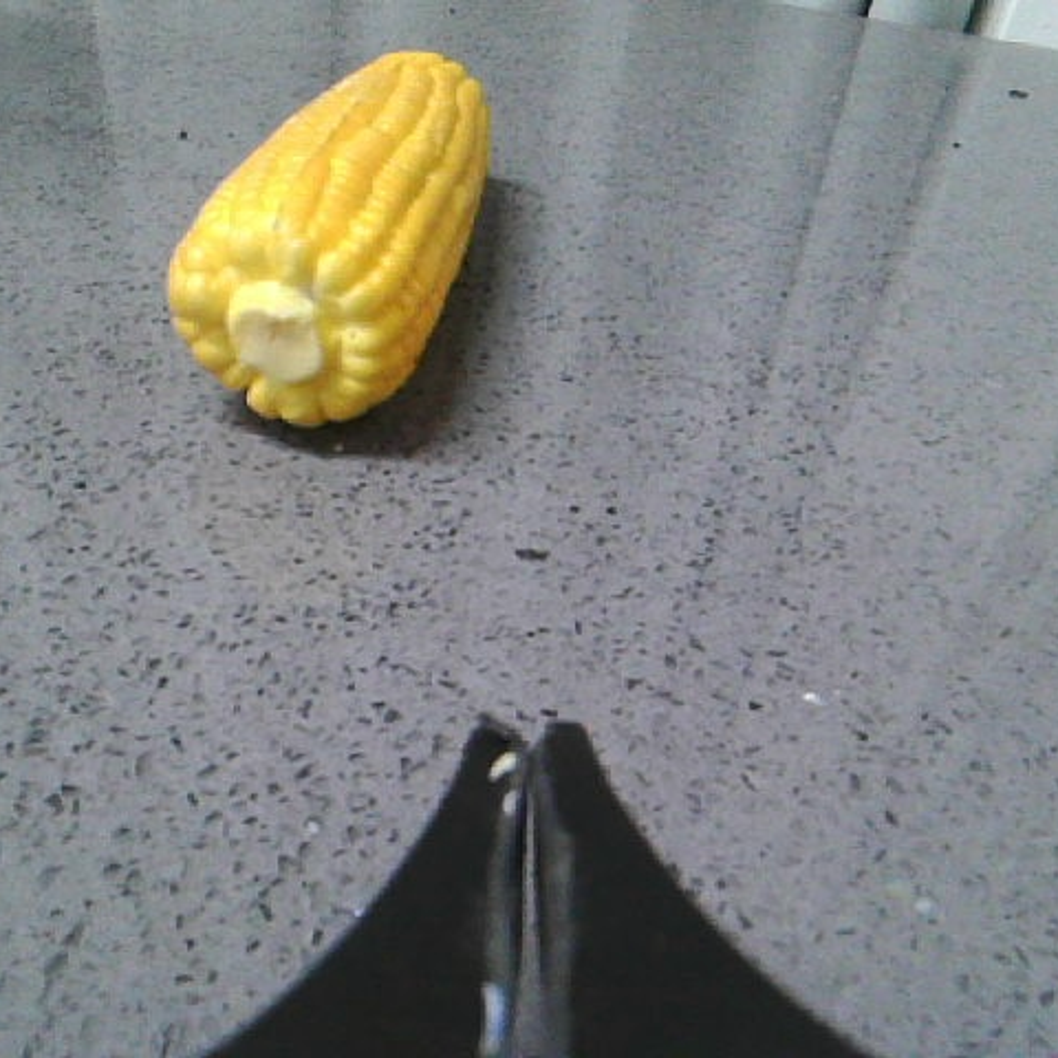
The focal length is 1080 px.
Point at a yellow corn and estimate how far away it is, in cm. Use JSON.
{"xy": [314, 270], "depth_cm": 19.8}
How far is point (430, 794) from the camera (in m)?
0.16
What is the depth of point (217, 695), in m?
0.17
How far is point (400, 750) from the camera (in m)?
0.17
